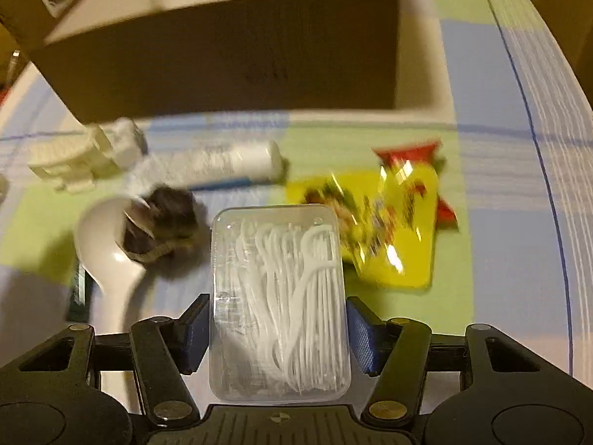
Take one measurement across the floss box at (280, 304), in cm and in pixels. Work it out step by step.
Physical size ≈ 4.9 cm
Opposite edges: (212, 307), (345, 303)
Size in pixels = sqrt((345 - 212)^2 + (307 - 303)^2) = 133 px
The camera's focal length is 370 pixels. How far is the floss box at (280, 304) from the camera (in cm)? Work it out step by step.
Depth = focal length * physical size / size in pixels = 370 * 4.9 / 133 = 13.6 cm
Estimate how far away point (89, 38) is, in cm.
26.7
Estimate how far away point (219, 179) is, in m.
0.285
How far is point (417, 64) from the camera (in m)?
0.319
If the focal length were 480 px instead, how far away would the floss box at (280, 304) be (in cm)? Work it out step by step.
Depth = focal length * physical size / size in pixels = 480 * 4.9 / 133 = 17.7 cm
